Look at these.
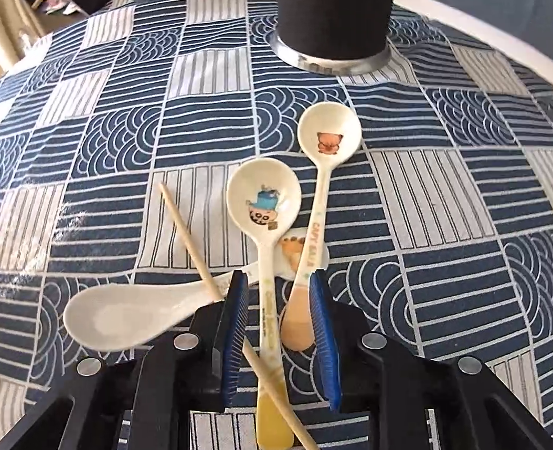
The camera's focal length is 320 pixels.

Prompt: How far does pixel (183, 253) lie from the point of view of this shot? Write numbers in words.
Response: One hundred seventy-six millimetres.

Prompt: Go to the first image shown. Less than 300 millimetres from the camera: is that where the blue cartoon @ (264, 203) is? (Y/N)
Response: Y.

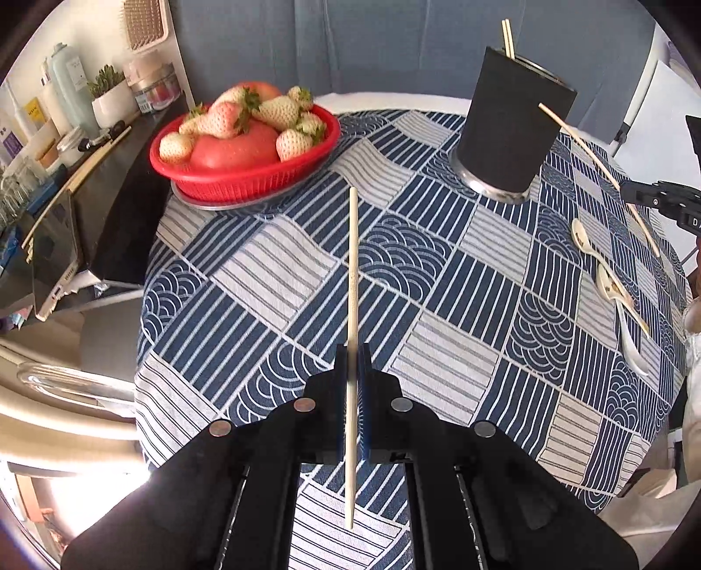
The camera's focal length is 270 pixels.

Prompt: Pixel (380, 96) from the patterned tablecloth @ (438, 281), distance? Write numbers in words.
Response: Three hundred seventy-two millimetres.

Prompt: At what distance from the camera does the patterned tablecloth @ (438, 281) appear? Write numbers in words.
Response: Two hundred fifteen millimetres.

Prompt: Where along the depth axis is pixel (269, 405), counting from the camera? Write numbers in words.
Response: One hundred sixty-four millimetres.

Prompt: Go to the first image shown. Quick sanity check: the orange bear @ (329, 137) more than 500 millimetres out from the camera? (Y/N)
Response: N.

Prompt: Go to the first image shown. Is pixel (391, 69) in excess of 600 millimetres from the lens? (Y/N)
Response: N.

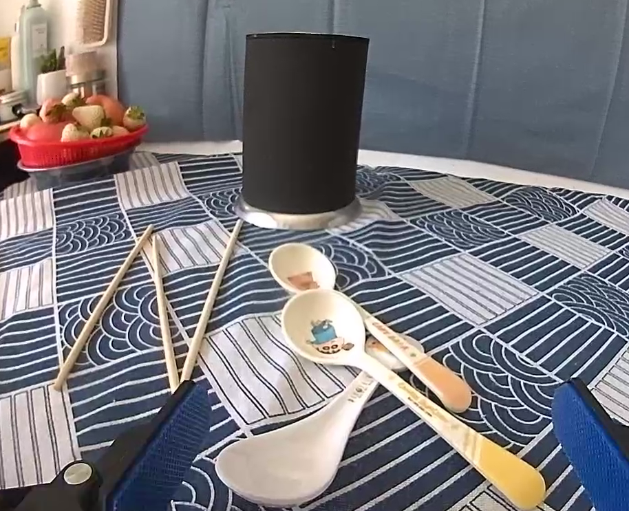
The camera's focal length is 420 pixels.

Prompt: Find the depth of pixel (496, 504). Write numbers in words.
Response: One hundred thirty-one millimetres.

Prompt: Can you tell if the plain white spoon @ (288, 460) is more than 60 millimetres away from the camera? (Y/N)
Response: Y.

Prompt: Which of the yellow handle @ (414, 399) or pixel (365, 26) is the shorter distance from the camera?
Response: The yellow handle @ (414, 399).

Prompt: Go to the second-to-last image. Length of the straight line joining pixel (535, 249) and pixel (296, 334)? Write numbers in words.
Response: Two hundred fifty-two millimetres.

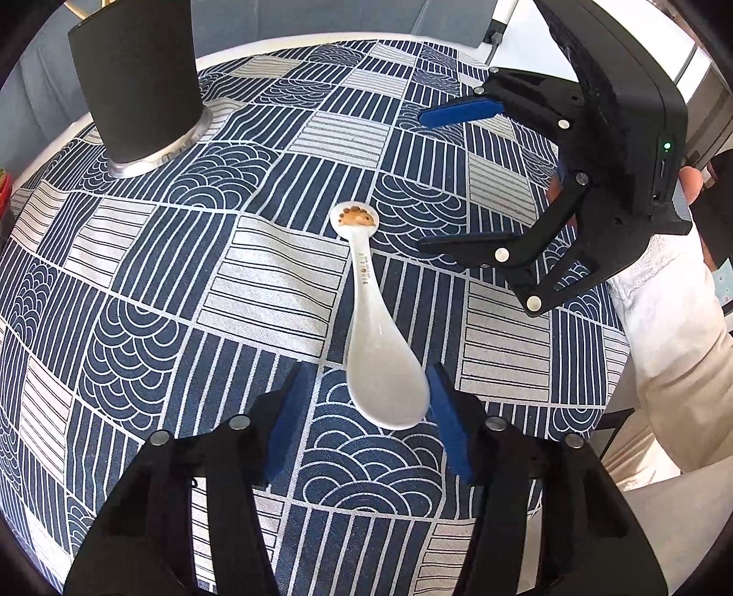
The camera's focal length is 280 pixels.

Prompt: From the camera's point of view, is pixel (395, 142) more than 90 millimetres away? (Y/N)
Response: Y.

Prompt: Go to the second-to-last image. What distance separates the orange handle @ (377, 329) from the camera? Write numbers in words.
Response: Two hundred seventeen millimetres.

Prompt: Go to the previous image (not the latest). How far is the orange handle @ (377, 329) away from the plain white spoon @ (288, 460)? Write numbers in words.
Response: Ninety-nine millimetres.

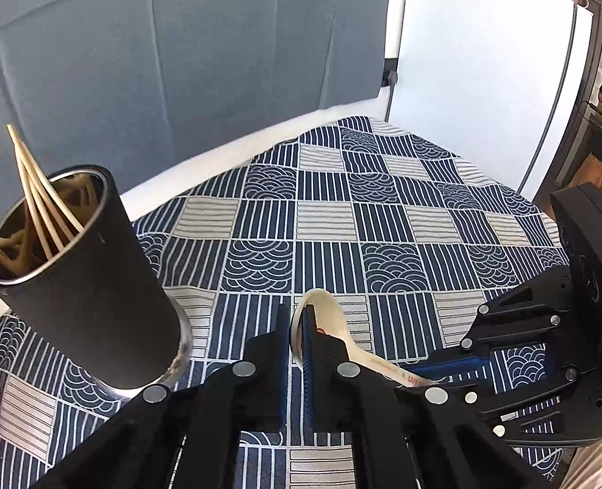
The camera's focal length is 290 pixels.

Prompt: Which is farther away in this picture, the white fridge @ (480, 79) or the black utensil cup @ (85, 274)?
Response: The white fridge.

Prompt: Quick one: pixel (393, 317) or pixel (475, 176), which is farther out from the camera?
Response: Pixel (475, 176).

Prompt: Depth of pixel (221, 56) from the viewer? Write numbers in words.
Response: Three hundred fifty-five millimetres.

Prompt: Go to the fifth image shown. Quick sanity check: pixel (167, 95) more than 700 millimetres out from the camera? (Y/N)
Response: N.

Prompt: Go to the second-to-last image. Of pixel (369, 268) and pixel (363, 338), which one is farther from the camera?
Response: Pixel (369, 268).

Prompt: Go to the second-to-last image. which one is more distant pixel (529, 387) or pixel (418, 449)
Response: Pixel (529, 387).

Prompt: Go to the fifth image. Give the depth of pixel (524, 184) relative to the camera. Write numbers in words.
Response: Six hundred four millimetres.

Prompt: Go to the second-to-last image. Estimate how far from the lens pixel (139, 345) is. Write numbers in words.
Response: One hundred twenty-one millimetres.

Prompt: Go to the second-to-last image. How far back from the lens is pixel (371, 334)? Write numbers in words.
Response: One hundred thirty-seven millimetres.

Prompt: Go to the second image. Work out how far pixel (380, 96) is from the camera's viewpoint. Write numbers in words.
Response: Three hundred eighty-eight millimetres.

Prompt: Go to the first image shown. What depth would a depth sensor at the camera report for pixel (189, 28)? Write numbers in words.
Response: Three hundred ten millimetres.

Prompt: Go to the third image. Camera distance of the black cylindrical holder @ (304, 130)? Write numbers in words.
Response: Three hundred twenty-seven millimetres.

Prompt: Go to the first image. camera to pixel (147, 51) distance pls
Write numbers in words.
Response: Two hundred ninety-three millimetres.

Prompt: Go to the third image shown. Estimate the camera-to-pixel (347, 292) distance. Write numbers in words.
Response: Two hundred sixty-six millimetres.

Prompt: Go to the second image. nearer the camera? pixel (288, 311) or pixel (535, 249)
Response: Pixel (288, 311).

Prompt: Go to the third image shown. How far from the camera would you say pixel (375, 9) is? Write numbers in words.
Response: Five hundred five millimetres.

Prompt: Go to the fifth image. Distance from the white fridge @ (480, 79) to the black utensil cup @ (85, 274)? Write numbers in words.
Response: Eight hundred fifty-one millimetres.

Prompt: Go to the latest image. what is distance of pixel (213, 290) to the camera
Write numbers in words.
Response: Two hundred eighty millimetres.

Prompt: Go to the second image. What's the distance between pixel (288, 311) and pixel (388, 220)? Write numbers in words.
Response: One hundred twenty-three millimetres.

